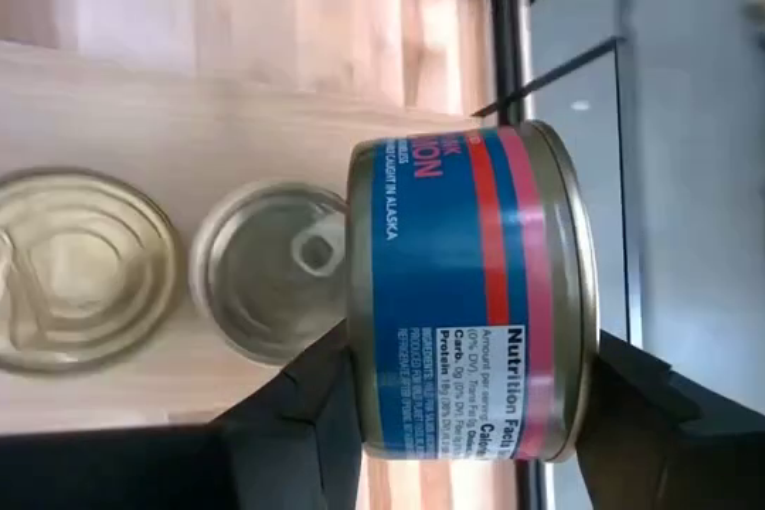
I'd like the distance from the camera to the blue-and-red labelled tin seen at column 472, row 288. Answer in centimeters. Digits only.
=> 8.0
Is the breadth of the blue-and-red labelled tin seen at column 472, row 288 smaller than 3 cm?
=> No.
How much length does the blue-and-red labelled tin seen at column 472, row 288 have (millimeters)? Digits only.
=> 67
